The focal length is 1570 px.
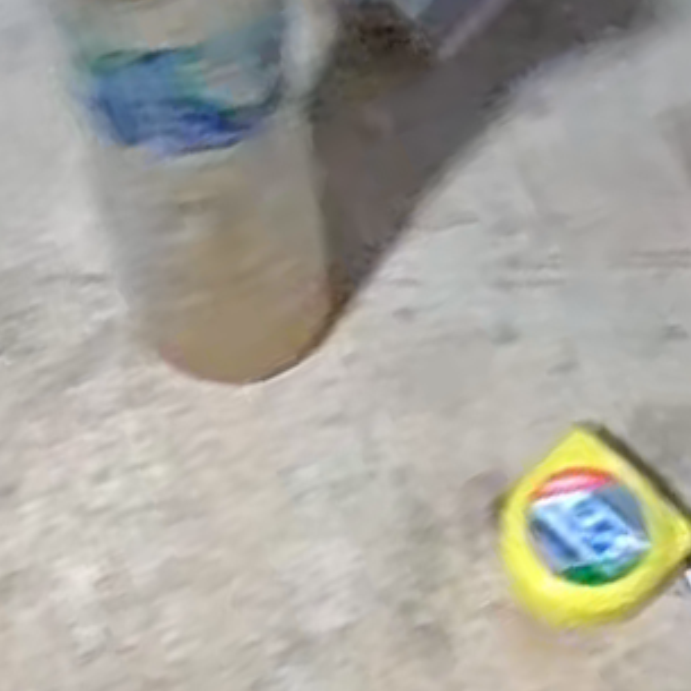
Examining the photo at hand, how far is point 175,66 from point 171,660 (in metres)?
0.258

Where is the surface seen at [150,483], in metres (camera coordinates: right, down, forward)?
(-0.081, 0.057, 0.673)

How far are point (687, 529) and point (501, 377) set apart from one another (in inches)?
4.41

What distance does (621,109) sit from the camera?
0.736 m

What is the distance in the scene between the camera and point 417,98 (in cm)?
73.6

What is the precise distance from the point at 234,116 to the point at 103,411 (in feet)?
0.686

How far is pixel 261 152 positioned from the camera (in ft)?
1.833

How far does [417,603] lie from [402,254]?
0.524 feet

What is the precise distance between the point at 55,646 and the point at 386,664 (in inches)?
5.13

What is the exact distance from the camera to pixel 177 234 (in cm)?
57.5

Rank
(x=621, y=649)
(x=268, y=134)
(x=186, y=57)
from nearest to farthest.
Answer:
(x=186, y=57)
(x=268, y=134)
(x=621, y=649)

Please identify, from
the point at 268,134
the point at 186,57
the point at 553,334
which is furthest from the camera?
the point at 553,334

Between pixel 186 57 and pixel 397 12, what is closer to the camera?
pixel 186 57

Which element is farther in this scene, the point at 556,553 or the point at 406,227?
the point at 406,227

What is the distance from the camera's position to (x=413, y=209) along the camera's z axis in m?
0.717

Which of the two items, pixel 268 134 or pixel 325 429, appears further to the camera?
pixel 325 429

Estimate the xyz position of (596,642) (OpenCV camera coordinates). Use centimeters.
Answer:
(9.9, 11.6, 62.7)

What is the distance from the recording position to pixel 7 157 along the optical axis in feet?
2.442

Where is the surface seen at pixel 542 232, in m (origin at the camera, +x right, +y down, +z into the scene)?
(0.090, -0.052, 0.717)

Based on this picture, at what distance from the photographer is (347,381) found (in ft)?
2.263

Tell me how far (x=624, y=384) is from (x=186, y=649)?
21.4 centimetres

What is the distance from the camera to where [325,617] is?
64.4cm

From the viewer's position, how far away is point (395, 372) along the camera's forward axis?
27.30 inches
